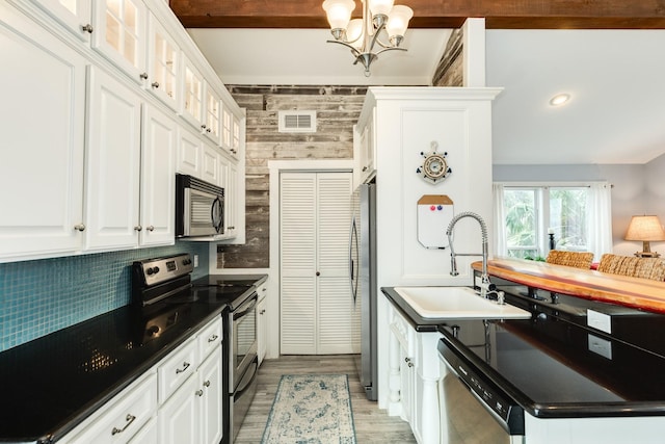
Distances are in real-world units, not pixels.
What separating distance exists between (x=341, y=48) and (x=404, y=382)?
293 centimetres

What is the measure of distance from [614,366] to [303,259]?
9.46 ft

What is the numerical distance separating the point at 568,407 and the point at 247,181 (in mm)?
3322

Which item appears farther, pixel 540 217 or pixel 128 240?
pixel 540 217

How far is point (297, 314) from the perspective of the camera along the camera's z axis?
366cm

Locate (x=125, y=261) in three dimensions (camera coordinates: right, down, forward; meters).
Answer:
(-1.30, 0.25, 2.04)

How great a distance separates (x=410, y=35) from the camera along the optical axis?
9.75 feet

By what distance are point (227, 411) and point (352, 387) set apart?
1.21m

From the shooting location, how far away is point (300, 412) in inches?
98.0

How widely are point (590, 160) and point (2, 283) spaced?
24.4 feet

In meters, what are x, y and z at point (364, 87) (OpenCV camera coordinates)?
(0.36, -1.51, 3.66)

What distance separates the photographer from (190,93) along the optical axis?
2275 mm

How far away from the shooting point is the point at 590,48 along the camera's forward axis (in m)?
3.06

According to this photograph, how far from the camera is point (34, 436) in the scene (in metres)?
0.75

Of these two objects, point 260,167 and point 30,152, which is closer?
point 30,152

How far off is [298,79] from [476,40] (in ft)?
6.05

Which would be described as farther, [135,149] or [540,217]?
[540,217]

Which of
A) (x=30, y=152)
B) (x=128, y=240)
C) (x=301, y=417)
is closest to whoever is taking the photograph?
(x=30, y=152)

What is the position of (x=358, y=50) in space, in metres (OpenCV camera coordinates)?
(0.17, -1.09, 2.07)

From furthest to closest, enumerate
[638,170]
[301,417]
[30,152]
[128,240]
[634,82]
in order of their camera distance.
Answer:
[638,170], [634,82], [301,417], [128,240], [30,152]

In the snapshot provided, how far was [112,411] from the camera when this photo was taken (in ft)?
3.30

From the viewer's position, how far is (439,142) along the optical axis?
2.58 m

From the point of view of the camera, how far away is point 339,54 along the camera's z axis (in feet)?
10.6
